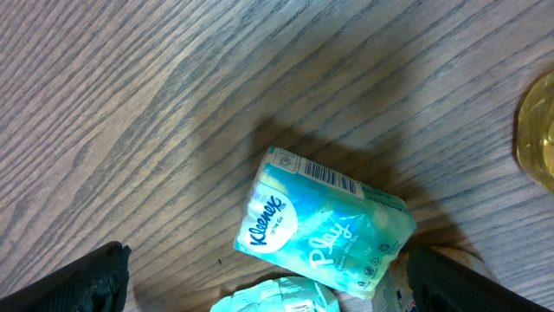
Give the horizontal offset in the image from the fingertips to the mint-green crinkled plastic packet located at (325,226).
23mm right

